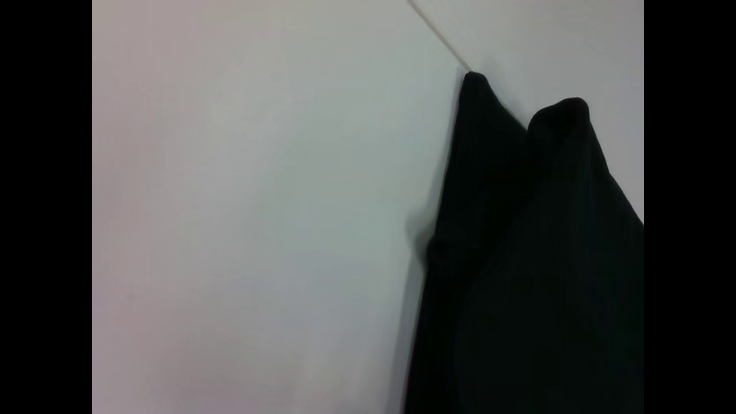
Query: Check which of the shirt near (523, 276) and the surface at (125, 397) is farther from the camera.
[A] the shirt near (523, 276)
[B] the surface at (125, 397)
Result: A
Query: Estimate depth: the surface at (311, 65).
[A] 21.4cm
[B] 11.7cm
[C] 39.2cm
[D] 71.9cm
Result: A
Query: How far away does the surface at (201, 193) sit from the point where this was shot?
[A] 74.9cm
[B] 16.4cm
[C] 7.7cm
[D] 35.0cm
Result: B
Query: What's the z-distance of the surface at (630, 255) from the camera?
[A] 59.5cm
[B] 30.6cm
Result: B
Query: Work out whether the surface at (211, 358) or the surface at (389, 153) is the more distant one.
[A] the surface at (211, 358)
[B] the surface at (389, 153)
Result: B
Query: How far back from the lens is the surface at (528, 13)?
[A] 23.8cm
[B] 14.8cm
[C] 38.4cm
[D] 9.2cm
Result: C
